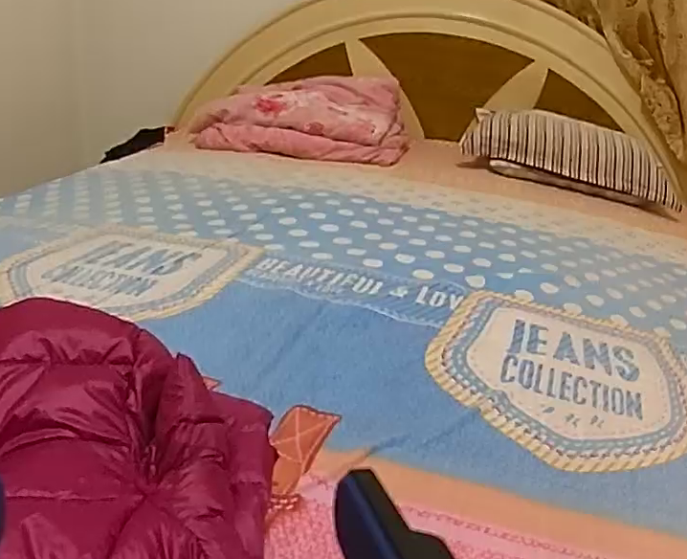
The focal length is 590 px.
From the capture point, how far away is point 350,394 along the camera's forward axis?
0.527m

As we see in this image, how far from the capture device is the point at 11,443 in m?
0.277

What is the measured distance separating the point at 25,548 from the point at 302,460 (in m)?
0.258

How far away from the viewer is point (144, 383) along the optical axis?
33.0cm

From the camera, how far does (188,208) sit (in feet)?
3.335

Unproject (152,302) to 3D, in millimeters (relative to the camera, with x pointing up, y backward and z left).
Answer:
(-26, -648, 218)

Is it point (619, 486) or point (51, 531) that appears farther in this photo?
point (619, 486)

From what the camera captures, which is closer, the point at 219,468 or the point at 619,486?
the point at 219,468

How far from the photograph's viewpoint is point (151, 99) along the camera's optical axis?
2.126 m

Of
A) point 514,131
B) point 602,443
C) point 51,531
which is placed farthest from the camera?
point 514,131

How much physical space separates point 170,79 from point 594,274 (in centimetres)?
174.3

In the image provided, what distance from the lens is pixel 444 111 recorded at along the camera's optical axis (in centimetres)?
183.4

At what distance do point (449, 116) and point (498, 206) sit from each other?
703mm

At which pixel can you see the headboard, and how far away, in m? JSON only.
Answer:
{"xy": [448, 17], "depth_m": 1.722}

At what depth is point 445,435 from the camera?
0.491m

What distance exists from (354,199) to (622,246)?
55.2 centimetres

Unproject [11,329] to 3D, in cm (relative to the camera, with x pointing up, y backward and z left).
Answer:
(-3.1, -32.7, 20.8)

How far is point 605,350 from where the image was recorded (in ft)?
2.206
